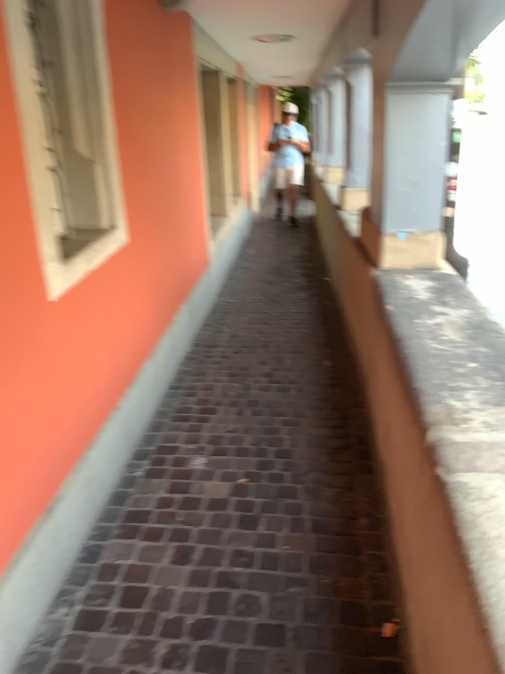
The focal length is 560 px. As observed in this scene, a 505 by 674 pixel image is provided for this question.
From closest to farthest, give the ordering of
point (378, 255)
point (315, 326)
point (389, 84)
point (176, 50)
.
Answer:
point (389, 84) → point (378, 255) → point (176, 50) → point (315, 326)

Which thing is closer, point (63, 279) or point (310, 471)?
point (63, 279)

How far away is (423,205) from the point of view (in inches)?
111

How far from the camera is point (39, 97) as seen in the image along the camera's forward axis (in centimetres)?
215

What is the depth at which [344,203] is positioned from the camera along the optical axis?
178 inches

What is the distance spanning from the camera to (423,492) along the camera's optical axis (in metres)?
1.36

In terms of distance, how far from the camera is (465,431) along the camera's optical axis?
55.3 inches

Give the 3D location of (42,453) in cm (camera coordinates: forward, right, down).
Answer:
(178, -67, 37)

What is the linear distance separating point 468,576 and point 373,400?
1309mm

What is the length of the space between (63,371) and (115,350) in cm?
55

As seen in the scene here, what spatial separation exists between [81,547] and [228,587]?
1.86 feet

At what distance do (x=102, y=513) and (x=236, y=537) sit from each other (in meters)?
0.55

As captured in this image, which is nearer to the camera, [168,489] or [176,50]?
[168,489]

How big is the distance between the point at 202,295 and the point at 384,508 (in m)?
2.98

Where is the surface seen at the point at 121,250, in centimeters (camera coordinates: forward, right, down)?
(256, -60, -39)

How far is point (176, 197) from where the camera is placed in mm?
3682

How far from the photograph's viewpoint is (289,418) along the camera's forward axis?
285cm

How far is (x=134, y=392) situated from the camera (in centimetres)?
269

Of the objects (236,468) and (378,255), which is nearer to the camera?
(236,468)

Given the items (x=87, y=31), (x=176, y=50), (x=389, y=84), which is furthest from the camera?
(x=176, y=50)

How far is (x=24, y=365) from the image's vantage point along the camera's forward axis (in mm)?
1654

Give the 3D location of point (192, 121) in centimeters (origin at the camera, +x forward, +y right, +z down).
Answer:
(416, -45, -157)

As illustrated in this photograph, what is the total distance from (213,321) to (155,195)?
1.28 metres
